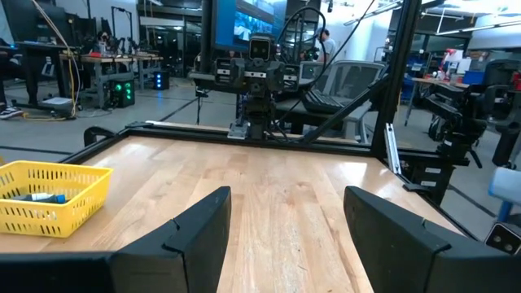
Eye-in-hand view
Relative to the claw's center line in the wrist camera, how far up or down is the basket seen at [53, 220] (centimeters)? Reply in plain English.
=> Estimate: 13.6 cm down.
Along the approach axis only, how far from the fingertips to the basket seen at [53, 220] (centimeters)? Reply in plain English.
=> Looks like 17.4 cm.
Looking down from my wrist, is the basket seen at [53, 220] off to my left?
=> Yes
